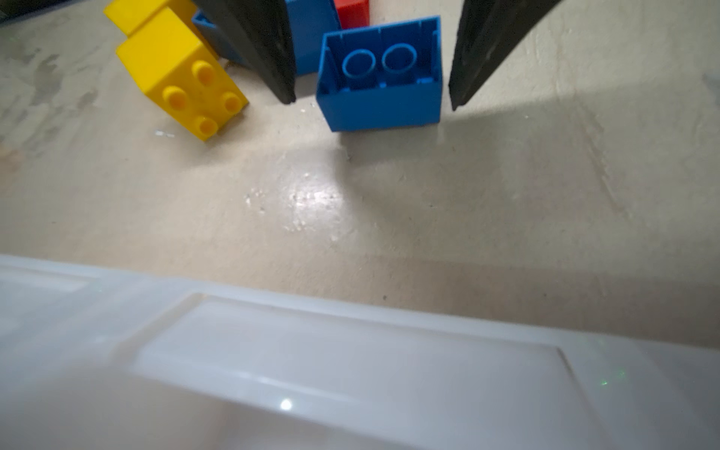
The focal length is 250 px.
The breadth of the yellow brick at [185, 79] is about 3.2 centimeters.
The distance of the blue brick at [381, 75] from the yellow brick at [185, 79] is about 8.6 centimeters.
